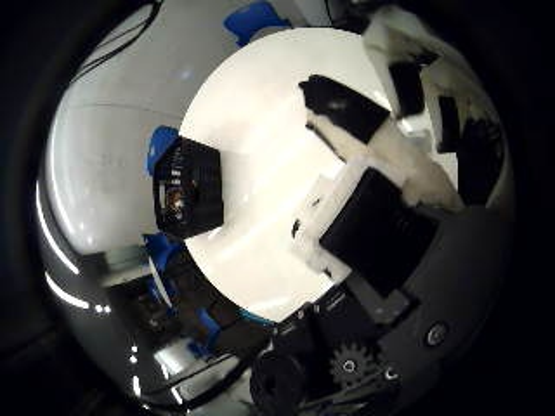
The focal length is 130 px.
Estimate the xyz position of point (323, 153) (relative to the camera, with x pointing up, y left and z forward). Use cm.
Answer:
(10.3, -9.6, 24.0)

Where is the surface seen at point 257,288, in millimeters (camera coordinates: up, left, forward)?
(-258, 55, 358)

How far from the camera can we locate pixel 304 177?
0.27m

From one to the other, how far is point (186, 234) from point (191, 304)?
4.10 m

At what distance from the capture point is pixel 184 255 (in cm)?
220.7

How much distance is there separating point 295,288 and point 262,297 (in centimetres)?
13.0

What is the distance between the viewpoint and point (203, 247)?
18.93 inches

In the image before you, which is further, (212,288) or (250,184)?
(212,288)

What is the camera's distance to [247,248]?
1.187ft

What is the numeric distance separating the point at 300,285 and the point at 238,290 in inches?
9.81

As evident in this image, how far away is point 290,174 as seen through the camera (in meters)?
0.28

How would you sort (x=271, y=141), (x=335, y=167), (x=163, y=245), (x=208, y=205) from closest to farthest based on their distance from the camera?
(x=335, y=167), (x=271, y=141), (x=208, y=205), (x=163, y=245)

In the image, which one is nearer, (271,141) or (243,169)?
(271,141)

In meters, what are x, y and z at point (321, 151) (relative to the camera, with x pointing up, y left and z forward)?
(0.107, -0.093, 0.241)

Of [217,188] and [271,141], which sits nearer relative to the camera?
[271,141]

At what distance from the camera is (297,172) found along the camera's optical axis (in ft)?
0.89

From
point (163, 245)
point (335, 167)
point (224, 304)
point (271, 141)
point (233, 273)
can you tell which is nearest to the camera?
point (335, 167)

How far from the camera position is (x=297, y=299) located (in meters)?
0.29

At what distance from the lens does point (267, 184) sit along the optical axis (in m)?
0.31

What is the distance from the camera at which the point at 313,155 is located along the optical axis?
0.25 metres

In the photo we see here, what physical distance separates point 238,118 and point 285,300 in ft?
1.79

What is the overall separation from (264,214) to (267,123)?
8.98 inches

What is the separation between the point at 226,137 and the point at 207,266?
1.665ft
